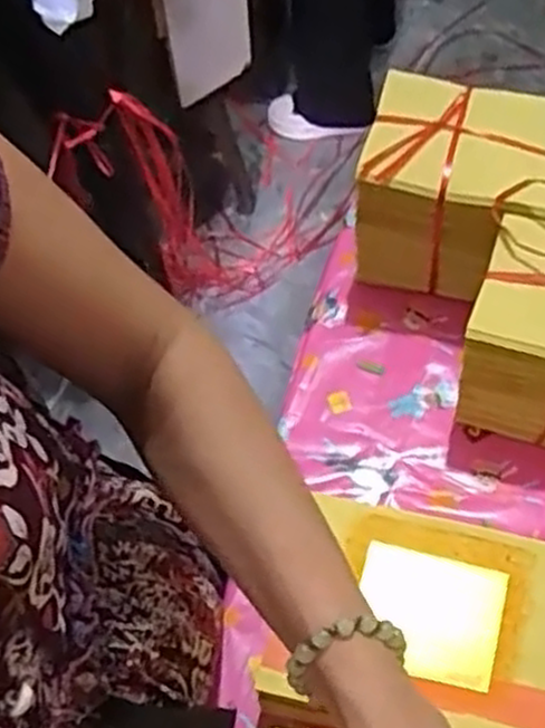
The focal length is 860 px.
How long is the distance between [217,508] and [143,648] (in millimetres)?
136

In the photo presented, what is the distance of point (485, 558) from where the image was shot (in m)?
0.625

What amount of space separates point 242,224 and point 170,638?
1485mm

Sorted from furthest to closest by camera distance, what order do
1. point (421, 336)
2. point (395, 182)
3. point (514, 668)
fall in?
point (421, 336), point (395, 182), point (514, 668)

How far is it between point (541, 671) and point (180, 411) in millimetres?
357

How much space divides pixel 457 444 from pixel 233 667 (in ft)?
0.892

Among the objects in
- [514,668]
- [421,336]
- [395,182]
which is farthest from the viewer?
[421,336]

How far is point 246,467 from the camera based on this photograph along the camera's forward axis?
1.245 ft

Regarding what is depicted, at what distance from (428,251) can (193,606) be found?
0.399 m

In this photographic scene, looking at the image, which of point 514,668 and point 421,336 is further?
point 421,336

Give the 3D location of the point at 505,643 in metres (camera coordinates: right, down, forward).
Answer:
(0.168, 0.201, 0.589)

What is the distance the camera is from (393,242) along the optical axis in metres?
0.790

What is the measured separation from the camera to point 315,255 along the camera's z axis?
70.68 inches

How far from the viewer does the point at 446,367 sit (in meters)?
0.788

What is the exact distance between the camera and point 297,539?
36.5 centimetres

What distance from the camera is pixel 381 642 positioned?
344mm

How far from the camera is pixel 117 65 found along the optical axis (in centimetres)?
151.1

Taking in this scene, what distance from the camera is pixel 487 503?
0.712 metres

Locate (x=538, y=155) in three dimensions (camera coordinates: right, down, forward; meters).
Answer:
(0.220, -0.168, 0.731)

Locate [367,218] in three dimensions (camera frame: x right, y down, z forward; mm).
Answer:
(85, -124, 781)

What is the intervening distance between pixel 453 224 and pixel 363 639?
489mm
